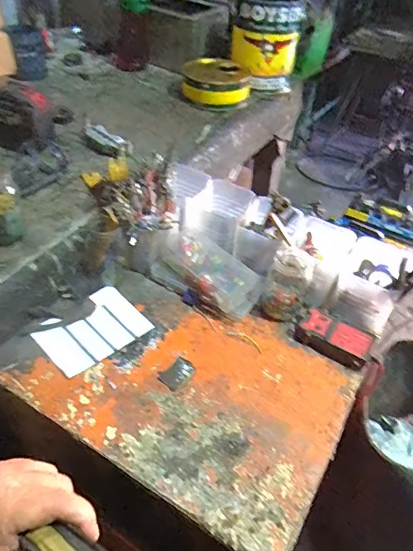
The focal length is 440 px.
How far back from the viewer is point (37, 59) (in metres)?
1.041

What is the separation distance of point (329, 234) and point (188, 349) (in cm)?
30.0

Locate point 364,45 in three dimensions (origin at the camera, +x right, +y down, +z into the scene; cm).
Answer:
(67.5, -98.4, 188.5)

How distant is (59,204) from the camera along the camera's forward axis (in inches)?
28.82

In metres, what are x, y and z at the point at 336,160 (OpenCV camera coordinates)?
(0.597, -0.527, 2.021)

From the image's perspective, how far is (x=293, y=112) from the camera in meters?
1.229

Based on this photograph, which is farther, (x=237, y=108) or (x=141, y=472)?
(x=237, y=108)

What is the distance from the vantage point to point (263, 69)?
3.502 ft

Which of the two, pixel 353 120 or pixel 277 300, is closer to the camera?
pixel 277 300

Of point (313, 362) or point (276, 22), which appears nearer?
point (313, 362)

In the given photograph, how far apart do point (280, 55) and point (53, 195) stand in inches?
26.78

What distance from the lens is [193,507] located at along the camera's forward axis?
477 millimetres

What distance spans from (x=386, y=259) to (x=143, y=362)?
41.0cm

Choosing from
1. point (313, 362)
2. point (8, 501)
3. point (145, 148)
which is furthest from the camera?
point (145, 148)

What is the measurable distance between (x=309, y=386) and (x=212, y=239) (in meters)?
0.279

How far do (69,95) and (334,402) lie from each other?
88.9cm

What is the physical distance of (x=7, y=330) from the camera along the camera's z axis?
24.09 inches

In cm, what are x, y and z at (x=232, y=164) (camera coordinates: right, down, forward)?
(6.2, -26.6, 106.0)

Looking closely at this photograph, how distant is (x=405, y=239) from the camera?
134.3 cm

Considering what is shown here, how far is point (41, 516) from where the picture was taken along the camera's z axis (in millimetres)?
316

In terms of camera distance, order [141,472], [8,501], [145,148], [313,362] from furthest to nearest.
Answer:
[145,148], [313,362], [141,472], [8,501]

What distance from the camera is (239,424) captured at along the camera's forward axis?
549 mm

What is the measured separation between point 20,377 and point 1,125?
1.516ft
